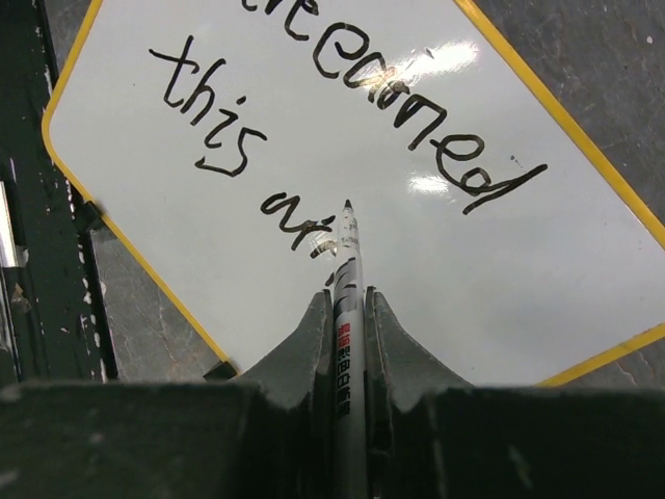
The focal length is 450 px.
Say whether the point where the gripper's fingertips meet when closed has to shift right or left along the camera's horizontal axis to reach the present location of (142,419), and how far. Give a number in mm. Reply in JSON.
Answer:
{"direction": "left", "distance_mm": 21}

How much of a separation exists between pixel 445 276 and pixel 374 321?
14.2 cm

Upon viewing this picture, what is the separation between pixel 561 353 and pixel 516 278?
0.05 meters

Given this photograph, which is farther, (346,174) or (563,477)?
(346,174)

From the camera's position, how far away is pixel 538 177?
206 millimetres

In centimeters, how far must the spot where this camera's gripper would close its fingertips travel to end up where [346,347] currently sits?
5.1

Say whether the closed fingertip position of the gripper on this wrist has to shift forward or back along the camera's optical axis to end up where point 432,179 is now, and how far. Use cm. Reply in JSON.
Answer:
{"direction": "forward", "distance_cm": 7.9}

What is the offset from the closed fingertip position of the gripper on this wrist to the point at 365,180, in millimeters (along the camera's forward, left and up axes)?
(95, -11, 55)

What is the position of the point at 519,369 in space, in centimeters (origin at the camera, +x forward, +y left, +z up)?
(24.2, -10.3, -6.6)

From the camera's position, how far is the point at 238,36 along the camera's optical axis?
25.0 centimetres

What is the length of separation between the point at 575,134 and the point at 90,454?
21.5 centimetres

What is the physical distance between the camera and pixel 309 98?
24.3 centimetres

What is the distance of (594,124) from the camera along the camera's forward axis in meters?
0.42

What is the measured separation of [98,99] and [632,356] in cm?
48.3

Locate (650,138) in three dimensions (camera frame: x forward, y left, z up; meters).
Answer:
(0.420, -0.313, 0.109)

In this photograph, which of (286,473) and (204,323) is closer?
(286,473)

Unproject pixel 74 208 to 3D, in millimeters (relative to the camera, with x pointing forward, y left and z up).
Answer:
(373, 208, 33)

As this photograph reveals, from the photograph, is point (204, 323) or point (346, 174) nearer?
point (346, 174)

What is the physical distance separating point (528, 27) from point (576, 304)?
0.33 m

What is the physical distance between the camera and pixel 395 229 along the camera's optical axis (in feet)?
0.81

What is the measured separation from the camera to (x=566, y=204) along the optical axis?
20.4 centimetres

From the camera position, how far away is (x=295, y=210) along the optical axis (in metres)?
0.27

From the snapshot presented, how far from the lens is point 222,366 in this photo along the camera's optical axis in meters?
0.34

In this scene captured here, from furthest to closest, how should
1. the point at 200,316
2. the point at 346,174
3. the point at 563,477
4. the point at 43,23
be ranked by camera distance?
1. the point at 43,23
2. the point at 200,316
3. the point at 346,174
4. the point at 563,477

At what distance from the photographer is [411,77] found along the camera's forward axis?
0.710 feet

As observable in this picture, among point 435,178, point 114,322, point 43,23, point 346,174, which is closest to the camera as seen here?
point 435,178

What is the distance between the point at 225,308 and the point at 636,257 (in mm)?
252
